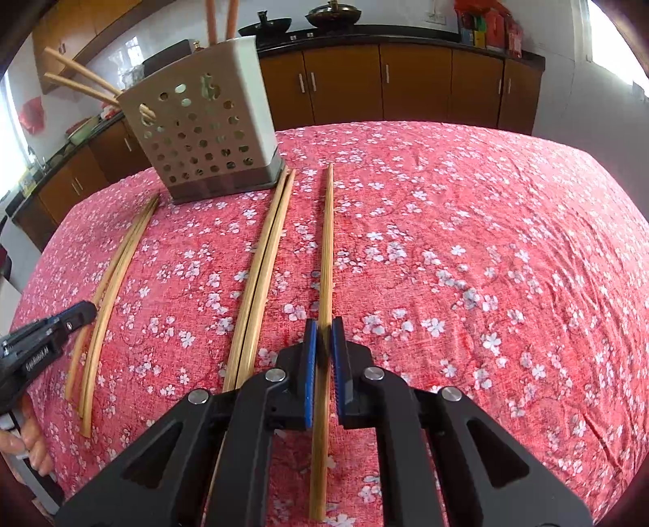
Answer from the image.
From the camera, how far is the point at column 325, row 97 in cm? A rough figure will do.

107 cm.

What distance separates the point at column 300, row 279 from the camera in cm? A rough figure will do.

15 cm.

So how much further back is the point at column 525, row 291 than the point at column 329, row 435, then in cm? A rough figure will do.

3 cm.

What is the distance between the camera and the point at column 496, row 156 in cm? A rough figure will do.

23 cm.

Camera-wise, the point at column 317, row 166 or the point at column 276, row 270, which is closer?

The point at column 276, row 270.

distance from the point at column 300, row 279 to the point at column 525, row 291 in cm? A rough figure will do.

15 cm.

